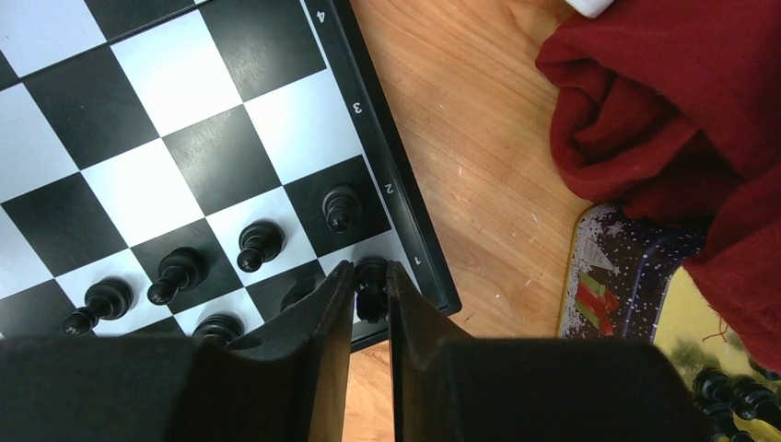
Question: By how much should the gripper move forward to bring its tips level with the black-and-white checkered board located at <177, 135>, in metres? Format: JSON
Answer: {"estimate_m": 0.029}

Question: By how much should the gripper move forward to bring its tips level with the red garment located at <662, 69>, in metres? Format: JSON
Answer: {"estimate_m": 0.019}

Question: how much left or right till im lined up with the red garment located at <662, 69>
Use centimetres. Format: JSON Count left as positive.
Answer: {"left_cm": -8.1}

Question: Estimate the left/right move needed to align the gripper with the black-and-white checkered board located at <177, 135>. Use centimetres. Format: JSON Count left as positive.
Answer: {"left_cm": 6.7}

